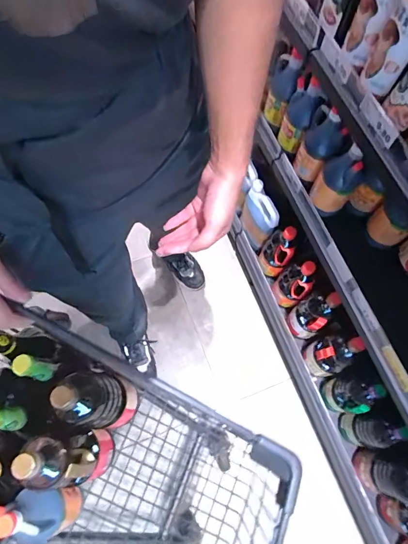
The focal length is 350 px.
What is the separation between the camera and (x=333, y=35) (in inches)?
22.86

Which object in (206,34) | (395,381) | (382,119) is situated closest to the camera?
(206,34)

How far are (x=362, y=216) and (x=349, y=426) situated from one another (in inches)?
22.26

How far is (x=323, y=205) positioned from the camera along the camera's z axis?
30.87 inches

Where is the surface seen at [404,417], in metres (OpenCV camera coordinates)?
(0.401, 0.290, 0.708)

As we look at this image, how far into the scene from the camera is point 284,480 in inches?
16.84

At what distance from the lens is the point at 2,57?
8.73 inches

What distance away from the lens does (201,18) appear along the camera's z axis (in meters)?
0.338

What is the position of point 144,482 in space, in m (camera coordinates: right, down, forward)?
(-0.116, 0.410, 0.690)

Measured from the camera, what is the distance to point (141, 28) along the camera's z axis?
26.3 cm

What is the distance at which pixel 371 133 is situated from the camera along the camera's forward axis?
0.565 m

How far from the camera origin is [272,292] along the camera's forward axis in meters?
1.132

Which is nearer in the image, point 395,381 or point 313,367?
point 395,381

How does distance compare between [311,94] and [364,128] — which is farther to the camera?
[311,94]

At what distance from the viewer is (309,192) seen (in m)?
0.820

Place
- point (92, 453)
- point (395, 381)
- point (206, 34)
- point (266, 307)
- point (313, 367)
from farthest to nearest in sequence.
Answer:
point (266, 307) → point (313, 367) → point (395, 381) → point (92, 453) → point (206, 34)

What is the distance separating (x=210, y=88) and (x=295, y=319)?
2.712 ft

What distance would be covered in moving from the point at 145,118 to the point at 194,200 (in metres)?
0.176

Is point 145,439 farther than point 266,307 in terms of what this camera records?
No

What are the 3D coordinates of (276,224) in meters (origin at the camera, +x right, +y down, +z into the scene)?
(0.214, -0.139, 1.042)

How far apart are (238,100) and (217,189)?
105 millimetres

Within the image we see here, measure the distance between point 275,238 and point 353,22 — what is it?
58.3 centimetres
